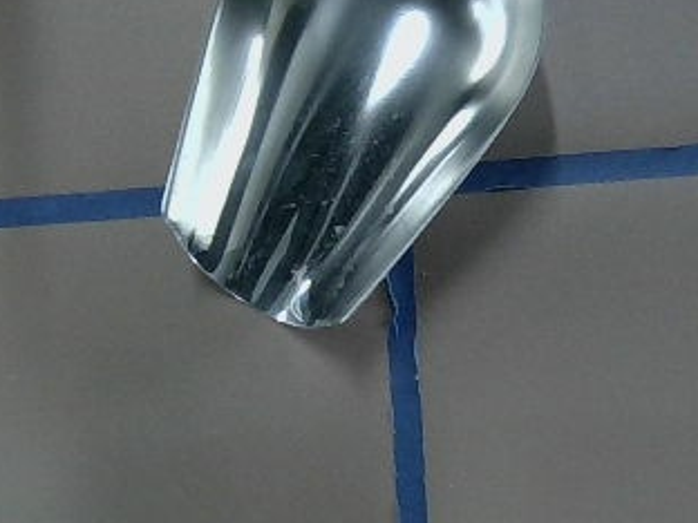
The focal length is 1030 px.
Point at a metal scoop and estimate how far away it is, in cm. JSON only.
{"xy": [372, 52], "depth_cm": 31.6}
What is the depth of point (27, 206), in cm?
35.4
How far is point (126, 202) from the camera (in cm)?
35.1
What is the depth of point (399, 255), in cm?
31.9
